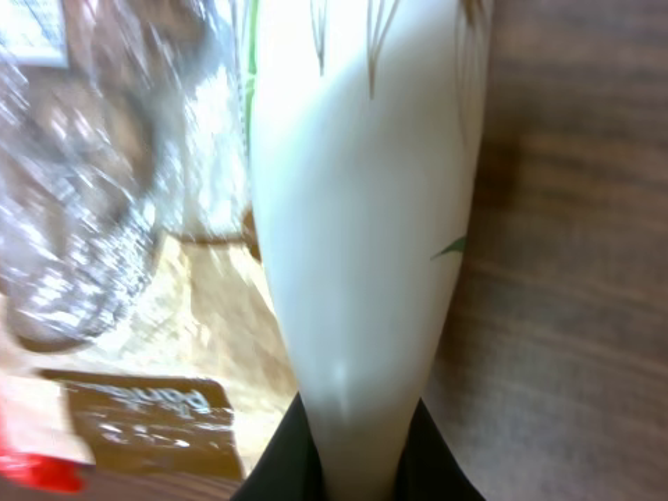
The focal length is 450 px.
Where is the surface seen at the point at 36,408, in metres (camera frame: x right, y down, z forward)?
(-0.145, 0.077, 0.228)

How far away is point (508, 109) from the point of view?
0.125 meters

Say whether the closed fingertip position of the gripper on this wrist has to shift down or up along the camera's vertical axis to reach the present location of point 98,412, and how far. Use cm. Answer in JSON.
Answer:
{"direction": "down", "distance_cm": 4.4}

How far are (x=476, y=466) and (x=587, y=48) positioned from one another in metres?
0.138

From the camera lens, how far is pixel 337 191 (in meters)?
0.068

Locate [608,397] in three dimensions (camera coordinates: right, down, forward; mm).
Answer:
(84, 45, 132)

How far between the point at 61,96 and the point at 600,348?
21.1 cm

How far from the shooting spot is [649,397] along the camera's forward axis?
12.7 cm

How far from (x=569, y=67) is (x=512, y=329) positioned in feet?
0.254

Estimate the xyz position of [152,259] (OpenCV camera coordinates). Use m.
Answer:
(-0.073, 0.004, 0.186)

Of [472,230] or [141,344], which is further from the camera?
[141,344]

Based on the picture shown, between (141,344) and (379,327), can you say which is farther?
(141,344)

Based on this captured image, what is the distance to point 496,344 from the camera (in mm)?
143

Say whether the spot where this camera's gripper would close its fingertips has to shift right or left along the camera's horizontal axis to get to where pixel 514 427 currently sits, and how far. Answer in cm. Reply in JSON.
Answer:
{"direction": "right", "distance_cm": 5.5}

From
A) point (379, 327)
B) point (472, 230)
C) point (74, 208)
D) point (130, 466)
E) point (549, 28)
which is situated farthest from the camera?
point (130, 466)

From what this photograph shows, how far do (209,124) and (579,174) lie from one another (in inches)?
4.67

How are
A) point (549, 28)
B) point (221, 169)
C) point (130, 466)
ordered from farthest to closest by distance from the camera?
point (130, 466) > point (221, 169) > point (549, 28)

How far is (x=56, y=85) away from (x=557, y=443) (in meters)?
0.222

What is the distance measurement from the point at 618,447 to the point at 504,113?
0.108 meters

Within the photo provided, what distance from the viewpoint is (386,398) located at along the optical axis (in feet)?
0.227

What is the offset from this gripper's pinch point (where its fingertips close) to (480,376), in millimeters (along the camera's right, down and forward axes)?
(44, 8, 53)

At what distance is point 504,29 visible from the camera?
12.0 centimetres

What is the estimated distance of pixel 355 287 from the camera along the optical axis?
69mm

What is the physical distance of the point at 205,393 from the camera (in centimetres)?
19.3

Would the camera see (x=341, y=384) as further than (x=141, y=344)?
No

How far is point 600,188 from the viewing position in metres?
0.120

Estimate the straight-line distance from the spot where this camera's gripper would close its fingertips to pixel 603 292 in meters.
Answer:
0.082
